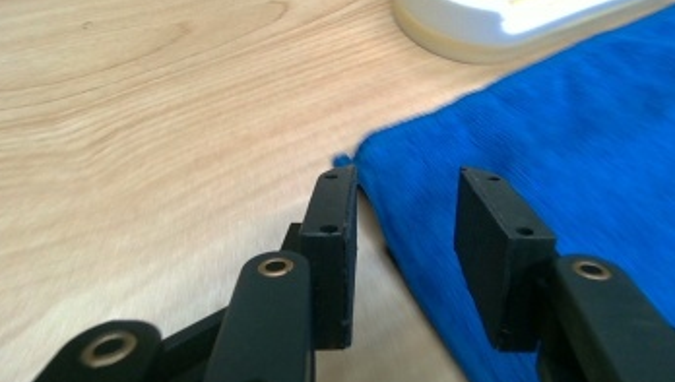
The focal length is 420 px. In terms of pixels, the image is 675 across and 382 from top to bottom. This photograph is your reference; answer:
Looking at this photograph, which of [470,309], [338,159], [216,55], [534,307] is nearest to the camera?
[534,307]

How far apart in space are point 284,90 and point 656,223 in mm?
135

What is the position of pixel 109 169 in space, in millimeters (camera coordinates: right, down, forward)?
(-69, -7, 133)

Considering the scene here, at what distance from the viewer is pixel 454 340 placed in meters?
0.11

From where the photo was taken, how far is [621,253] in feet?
0.39

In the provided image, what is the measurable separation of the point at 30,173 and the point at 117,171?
0.080 feet

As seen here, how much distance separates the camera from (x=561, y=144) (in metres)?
0.14

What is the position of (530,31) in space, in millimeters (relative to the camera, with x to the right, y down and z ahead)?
(77, -63, 160)

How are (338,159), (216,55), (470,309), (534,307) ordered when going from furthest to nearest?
(216,55), (338,159), (470,309), (534,307)

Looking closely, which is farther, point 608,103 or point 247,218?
point 608,103

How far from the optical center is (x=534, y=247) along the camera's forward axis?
0.07 m

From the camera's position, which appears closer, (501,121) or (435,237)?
(435,237)

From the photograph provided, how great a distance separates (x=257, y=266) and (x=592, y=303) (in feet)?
0.17

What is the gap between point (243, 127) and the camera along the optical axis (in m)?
0.14

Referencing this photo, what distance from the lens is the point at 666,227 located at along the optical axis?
5.09 inches

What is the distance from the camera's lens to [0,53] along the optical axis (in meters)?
0.16

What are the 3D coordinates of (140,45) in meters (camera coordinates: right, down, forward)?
(-0.075, -0.056, 0.164)

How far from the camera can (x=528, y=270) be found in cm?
7.2

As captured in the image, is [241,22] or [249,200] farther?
[241,22]

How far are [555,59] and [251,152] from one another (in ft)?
0.43

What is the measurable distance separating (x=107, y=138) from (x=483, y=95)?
13.2cm

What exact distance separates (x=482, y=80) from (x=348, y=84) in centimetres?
5.4

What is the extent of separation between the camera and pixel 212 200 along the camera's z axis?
129 mm
